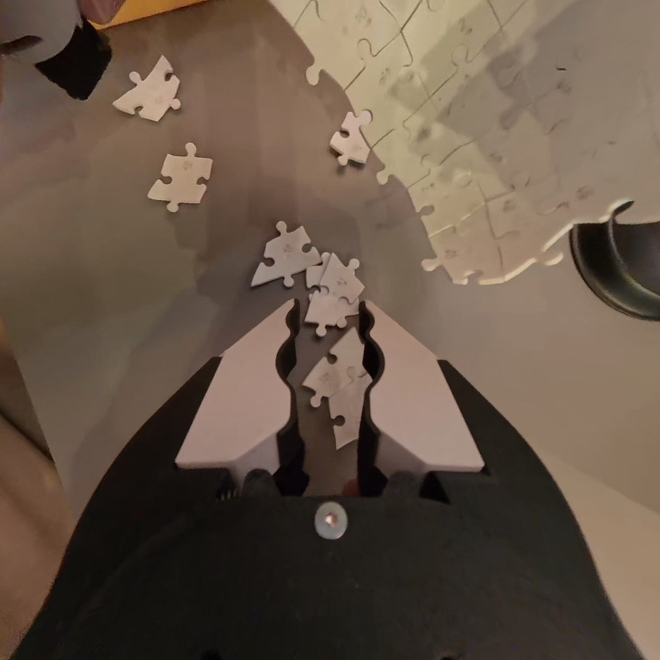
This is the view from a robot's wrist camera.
depth of the spot at (x=2, y=433) = 16.7 cm.
depth of the spot at (x=248, y=179) = 16.0 cm.
depth of the spot at (x=178, y=131) = 16.2 cm.
